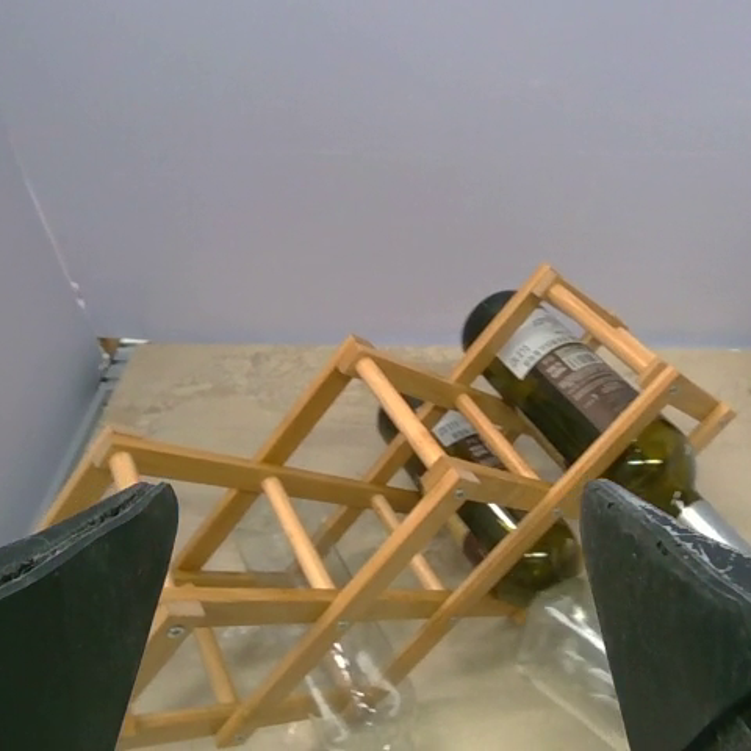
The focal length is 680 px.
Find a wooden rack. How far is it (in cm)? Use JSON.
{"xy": [208, 598], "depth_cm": 31.8}
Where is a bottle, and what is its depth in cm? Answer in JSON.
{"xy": [545, 567], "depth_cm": 47.0}
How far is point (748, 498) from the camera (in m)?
0.62
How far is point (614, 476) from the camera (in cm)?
43.9
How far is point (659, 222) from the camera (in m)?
0.66
